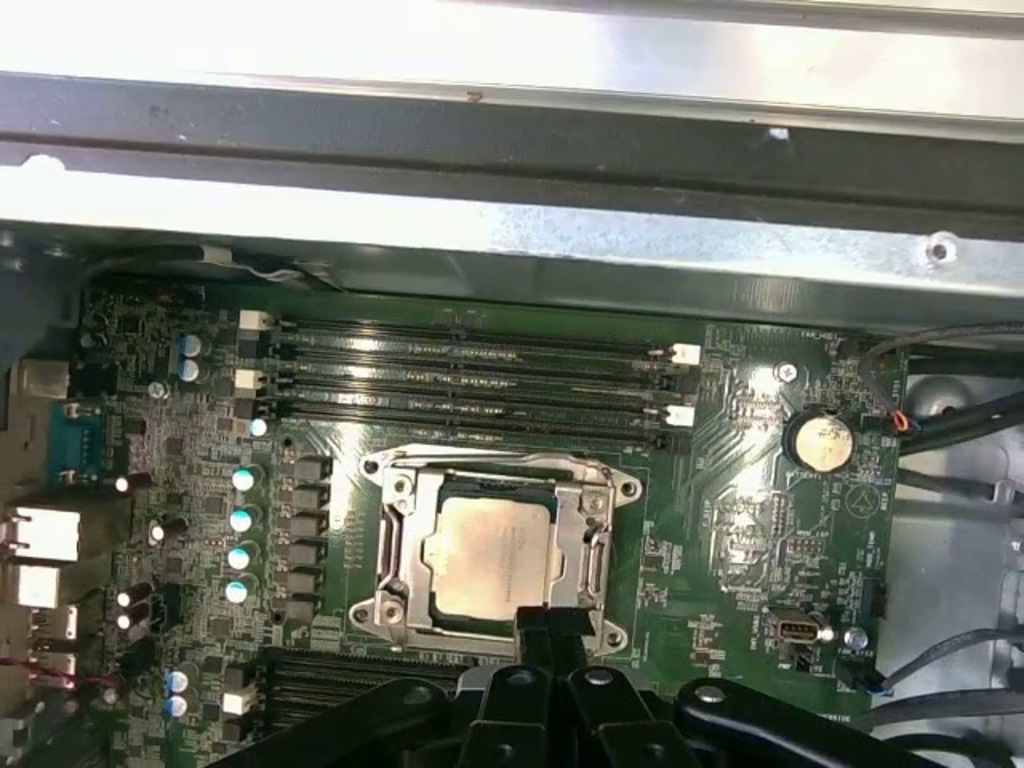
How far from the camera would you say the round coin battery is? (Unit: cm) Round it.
It's about 23 centimeters away.
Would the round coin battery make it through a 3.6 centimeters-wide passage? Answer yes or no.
yes
